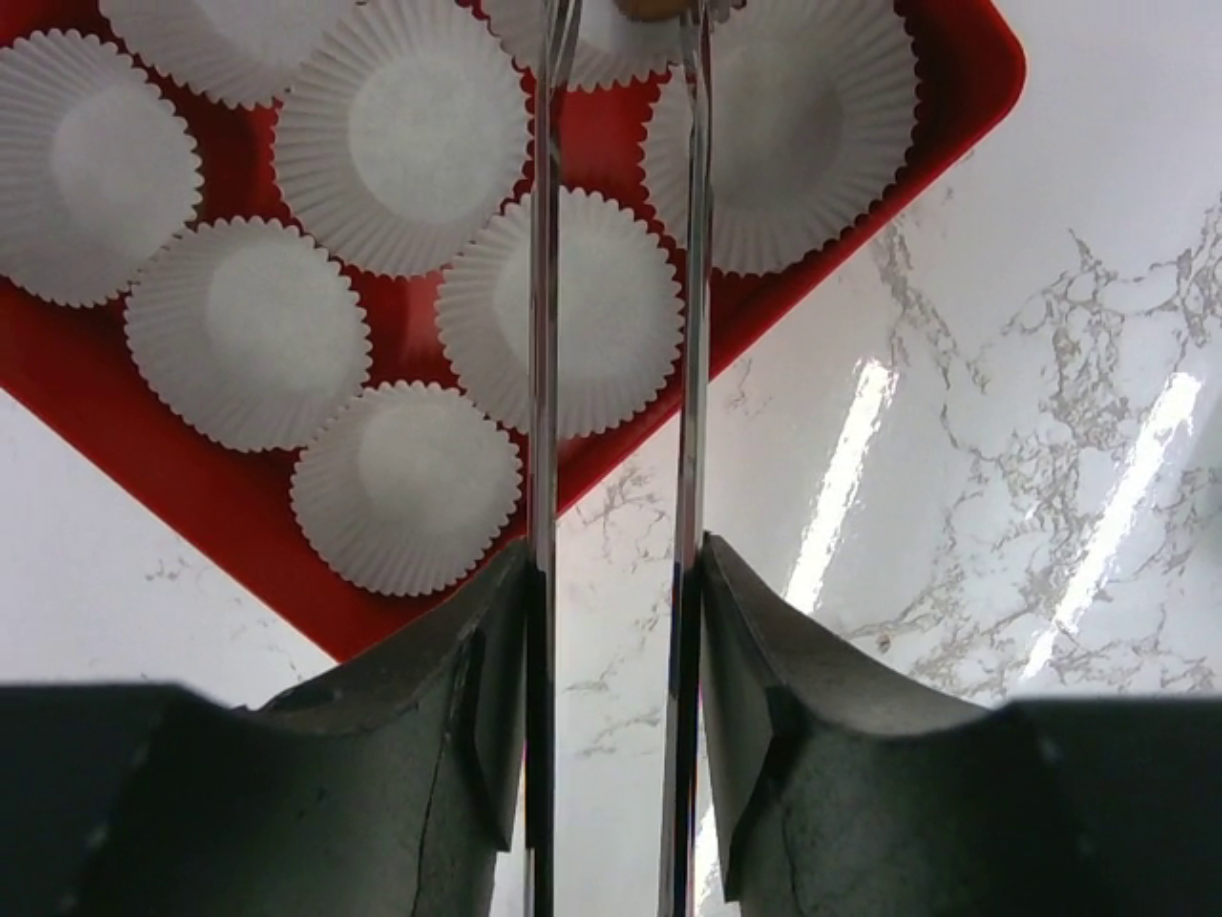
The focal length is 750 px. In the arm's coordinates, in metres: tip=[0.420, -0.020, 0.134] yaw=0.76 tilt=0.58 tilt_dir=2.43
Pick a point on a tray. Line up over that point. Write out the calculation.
Tray: at (65, 363)
Going straight down, the gripper lands at: (631, 459)
Gap right in the picture ≈ -0.174 m
Gap up in the picture ≈ 0.025 m
Picture right, in the arm's axes = (cos(yaw), sin(yaw)) = (cos(0.76), sin(0.76)) = (0.725, 0.689)
Picture up, in the arm's axes = (-sin(yaw), cos(yaw)) = (-0.689, 0.725)
Move = gap right × picture right + gap up × picture up = -0.174 × (0.725, 0.689) + 0.025 × (-0.689, 0.725) = (-0.143, -0.102) m
Goal = tip + move = (0.420, -0.020) + (-0.143, -0.102) = (0.277, -0.122) m
Length of the move = √((-0.143)² + (-0.102)²) = 0.176 m
Lined up to begin with (within 0.02 m)? 0.176 ≥ 0.02, so no
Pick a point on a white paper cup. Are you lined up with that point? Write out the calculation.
White paper cup: at (100, 163)
Going straight down, the gripper lands at: (631, 459)
Gap right in the picture ≈ -0.156 m
Gap up in the picture ≈ 0.082 m
Picture right, in the arm's axes = (cos(yaw), sin(yaw)) = (cos(0.76), sin(0.76)) = (0.725, 0.689)
Picture up, in the arm's axes = (-sin(yaw), cos(yaw)) = (-0.689, 0.725)
Move = gap right × picture right + gap up × picture up = -0.156 × (0.725, 0.689) + 0.082 × (-0.689, 0.725) = (-0.170, -0.048) m
Goal = tip + move = (0.420, -0.020) + (-0.170, -0.048) = (0.250, -0.068) m
Length of the move = √((-0.170)² + (-0.048)²) = 0.177 m
Lined up (within 0.02 m)? 0.177 ≥ 0.02, so no
